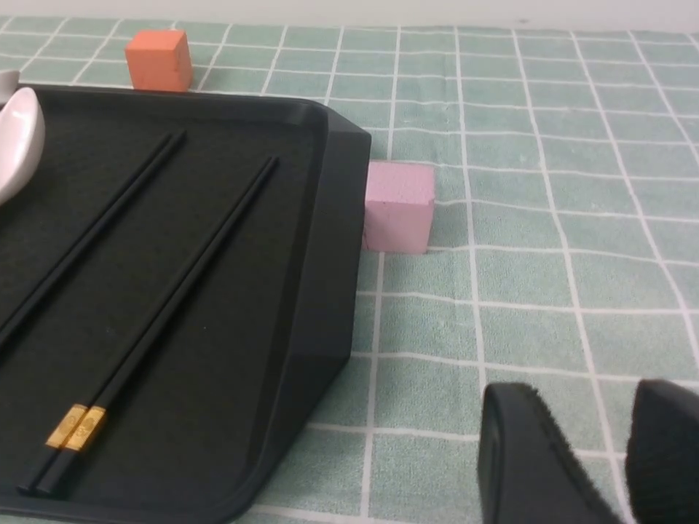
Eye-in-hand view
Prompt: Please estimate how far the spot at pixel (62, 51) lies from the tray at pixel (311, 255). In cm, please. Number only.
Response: 41.3

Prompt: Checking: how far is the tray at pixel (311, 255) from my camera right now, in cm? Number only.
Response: 33.1

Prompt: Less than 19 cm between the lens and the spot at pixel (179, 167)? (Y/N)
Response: N

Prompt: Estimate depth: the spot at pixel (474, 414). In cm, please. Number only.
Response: 29.5

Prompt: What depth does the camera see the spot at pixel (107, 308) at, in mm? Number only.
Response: 340

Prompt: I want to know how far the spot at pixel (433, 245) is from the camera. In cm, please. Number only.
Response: 39.0

